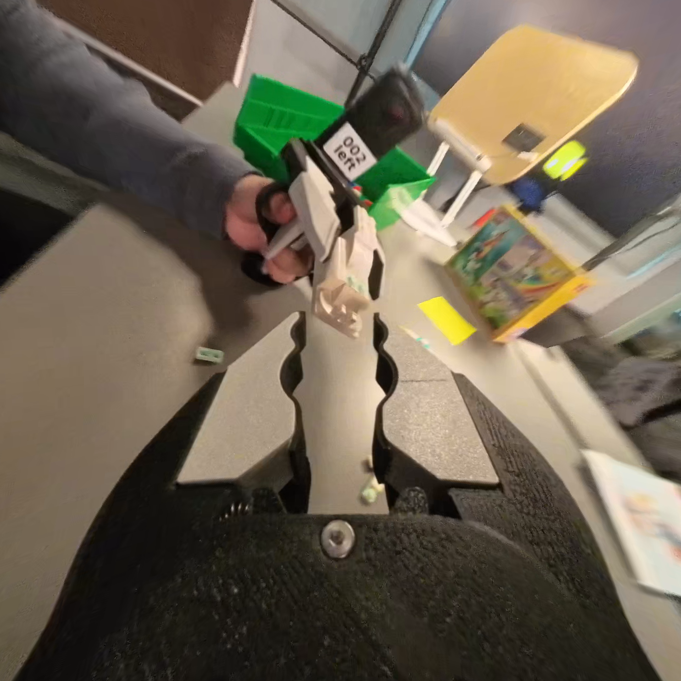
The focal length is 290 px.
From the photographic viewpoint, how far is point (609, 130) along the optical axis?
138.6 centimetres

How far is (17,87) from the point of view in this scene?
0.740ft

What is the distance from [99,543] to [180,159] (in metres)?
0.299

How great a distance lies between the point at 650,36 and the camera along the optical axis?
1.145 metres

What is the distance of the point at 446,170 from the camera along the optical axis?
8.477 ft

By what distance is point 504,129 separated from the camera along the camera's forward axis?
0.552m

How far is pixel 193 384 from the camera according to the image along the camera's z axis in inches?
7.20

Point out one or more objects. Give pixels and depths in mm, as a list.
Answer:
- colourful box (516,272): 448 mm
- booklet (641,523): 315 mm
- yellow sheet (446,320): 424 mm

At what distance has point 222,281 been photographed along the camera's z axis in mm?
251

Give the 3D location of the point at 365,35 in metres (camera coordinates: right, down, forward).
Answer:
(0.190, -2.284, 2.138)

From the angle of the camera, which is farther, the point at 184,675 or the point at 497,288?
the point at 497,288

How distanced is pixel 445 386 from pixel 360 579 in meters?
0.058

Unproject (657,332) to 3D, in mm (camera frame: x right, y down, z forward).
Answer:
(4719, -124, 4254)

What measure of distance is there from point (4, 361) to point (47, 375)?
19mm

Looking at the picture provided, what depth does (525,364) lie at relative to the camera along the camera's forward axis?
1.531 ft

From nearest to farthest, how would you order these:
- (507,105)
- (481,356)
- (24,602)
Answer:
(24,602)
(481,356)
(507,105)

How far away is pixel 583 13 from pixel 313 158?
1.722 metres

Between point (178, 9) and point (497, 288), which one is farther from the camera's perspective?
point (178, 9)
